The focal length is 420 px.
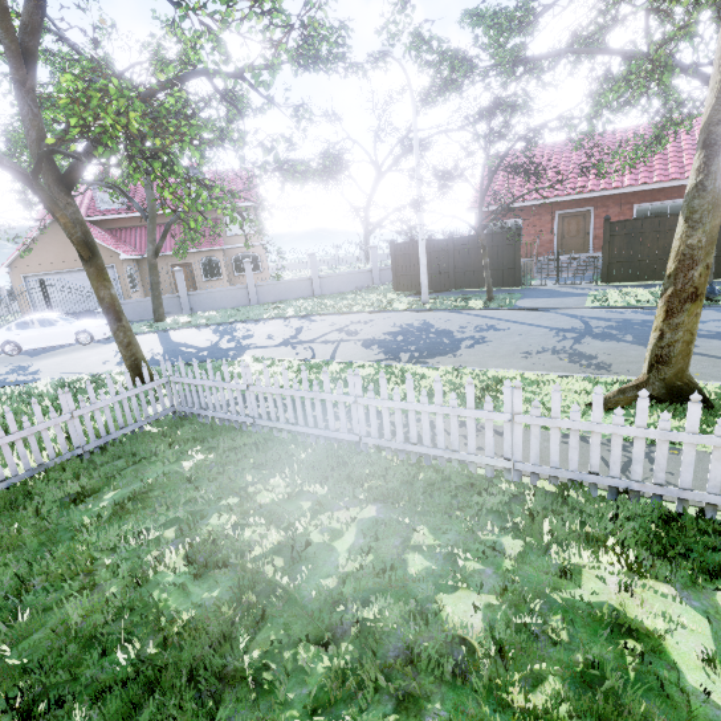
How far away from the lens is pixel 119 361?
1382cm

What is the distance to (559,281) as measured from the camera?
19295 millimetres

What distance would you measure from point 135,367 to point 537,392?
8916mm

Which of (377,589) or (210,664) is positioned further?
(377,589)

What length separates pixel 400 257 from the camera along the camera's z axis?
69.9 ft

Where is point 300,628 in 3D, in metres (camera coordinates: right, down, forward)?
(-0.46, 2.02, 3.17)

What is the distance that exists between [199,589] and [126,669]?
827 millimetres

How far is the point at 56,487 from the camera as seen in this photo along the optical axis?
5583 millimetres

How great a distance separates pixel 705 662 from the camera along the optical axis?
2.69 m

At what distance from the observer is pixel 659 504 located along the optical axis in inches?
167

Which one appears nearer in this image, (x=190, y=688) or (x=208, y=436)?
(x=190, y=688)

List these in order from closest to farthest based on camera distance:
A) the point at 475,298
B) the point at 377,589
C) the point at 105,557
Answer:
the point at 377,589 < the point at 105,557 < the point at 475,298

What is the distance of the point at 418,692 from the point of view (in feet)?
8.43

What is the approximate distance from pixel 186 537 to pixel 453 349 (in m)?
8.24

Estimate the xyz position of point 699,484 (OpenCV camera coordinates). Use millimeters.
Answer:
(3553, 1308, 4600)

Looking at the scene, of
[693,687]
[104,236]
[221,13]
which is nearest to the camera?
[693,687]

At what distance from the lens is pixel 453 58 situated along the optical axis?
49.9 ft

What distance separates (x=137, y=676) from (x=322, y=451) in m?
3.19

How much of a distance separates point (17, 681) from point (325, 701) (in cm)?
223

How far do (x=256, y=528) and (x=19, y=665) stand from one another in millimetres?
2032

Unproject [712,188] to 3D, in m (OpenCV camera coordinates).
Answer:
(4.60, -2.25, 5.76)

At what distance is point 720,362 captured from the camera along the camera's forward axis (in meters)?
8.31

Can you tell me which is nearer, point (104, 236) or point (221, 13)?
point (221, 13)
